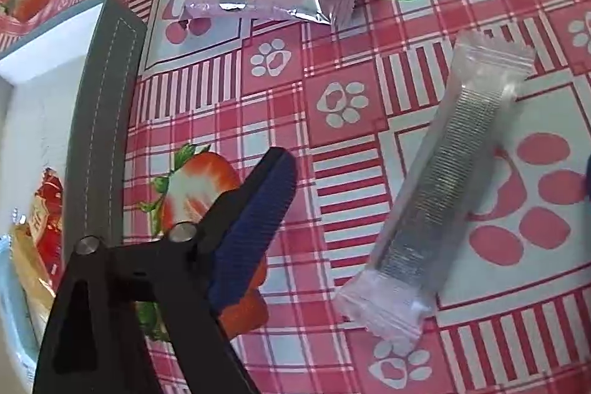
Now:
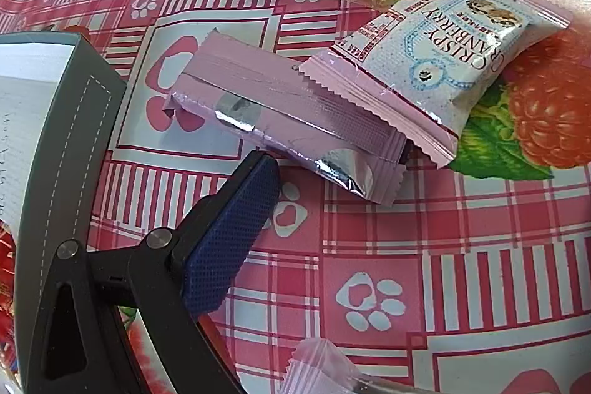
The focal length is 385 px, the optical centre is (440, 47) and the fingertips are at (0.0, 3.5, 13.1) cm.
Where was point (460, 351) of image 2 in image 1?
[414, 126]
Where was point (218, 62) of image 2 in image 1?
out of view
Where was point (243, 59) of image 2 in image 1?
out of view
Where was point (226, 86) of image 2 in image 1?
out of view
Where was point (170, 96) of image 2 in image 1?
[183, 12]
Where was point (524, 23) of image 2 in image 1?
out of view
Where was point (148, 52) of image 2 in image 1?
out of view
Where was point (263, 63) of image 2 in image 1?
out of view
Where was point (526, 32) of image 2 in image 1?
out of view
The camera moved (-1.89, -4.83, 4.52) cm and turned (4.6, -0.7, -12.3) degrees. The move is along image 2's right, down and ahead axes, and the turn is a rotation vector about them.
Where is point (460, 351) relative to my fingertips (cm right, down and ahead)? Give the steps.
Same point in image 1: (414, 126)
Lens distortion: too large to triangulate
Depth by eye ≈ 8.0 cm
Right of the camera ≈ 0.5 cm
Down from the camera ≈ 8.3 cm
Offset = (right, down, depth) − fingertips = (0.5, 8.3, 8.0) − (0.0, 3.5, 13.1) = (0.5, 4.8, -5.1) cm
Between the fingers? no
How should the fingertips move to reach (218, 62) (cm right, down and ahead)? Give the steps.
Same point in image 1: out of view, so can't triangulate
Depth by eye ≈ 11.7 cm
Right of the camera ≈ -7.7 cm
Down from the camera ≈ 0.5 cm
Offset = (right, down, depth) − fingertips = (-7.7, 0.5, 11.7) − (0.0, 3.5, 13.1) = (-7.7, -3.0, -1.4) cm
Between the fingers? no
